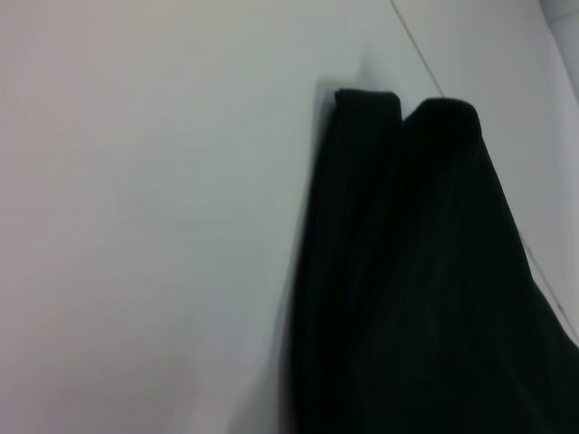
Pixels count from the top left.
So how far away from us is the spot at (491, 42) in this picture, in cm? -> 54.4 centimetres
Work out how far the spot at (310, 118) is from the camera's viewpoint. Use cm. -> 24.0 centimetres
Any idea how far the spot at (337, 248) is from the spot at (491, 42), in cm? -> 40.1 centimetres
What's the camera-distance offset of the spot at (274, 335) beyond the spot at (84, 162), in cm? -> 4.7 centimetres
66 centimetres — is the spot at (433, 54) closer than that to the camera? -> yep
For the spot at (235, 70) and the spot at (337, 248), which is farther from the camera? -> the spot at (337, 248)
